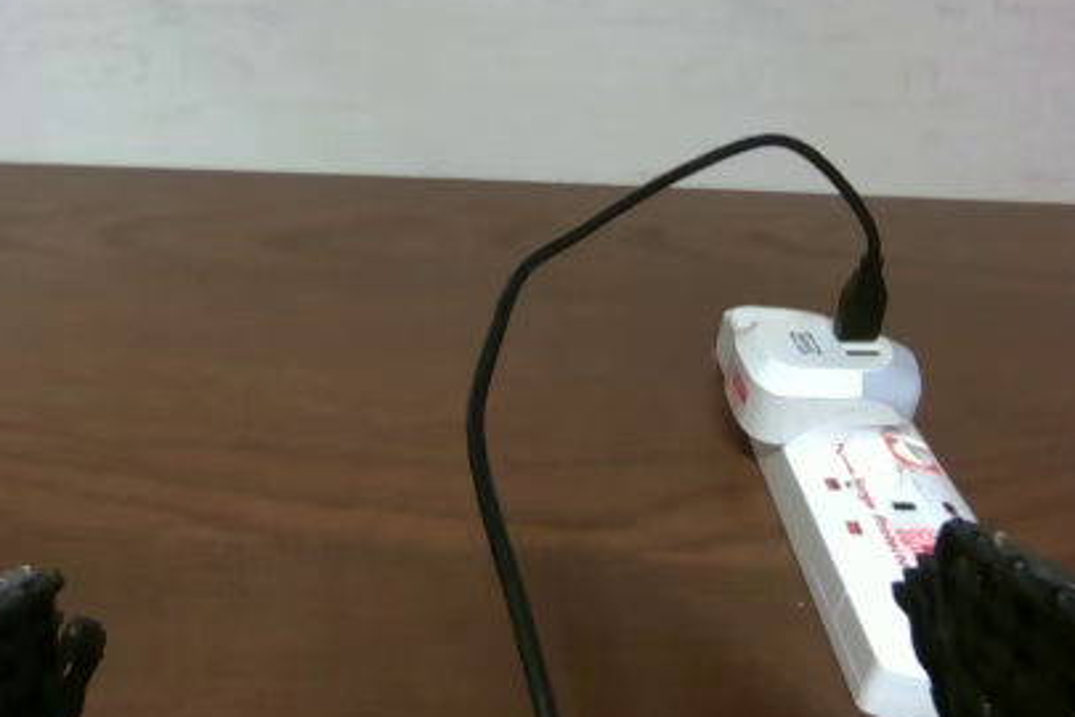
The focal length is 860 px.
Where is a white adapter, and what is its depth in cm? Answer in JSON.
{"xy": [824, 394], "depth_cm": 34.9}
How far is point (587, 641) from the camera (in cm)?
28.5
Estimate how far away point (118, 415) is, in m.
0.380
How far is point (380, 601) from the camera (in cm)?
29.7
